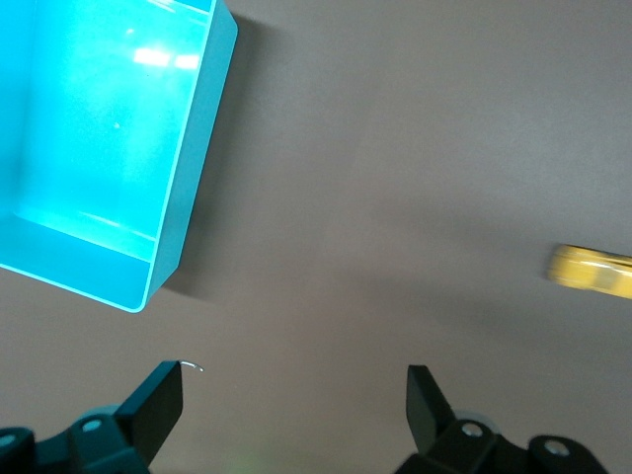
### Which way is the turquoise bin near (113, 83) from the fingertips, left or right, and how far, in mm? Number only. Use signs: + is right.
-227

### Self-check: in my camera frame, up or down to aim at the turquoise bin near (113, 83)?
up

### How far in front of the end effector tip, along its axis, is the yellow beetle car near (578, 267), in mm? Number only.
284

### I need to line up with the yellow beetle car near (578, 267). How far sideways, in mm? Number only. Positive means right.
314

### Determine if the end effector, advanced 140 mm along its pointing direction, would still be short of the turquoise bin near (113, 83). Yes or no?
Yes.

### How far above or below the gripper's pointing line is the yellow beetle car near (578, 267) in the wrist camera image, in mm? Number only. Positive means up.
7

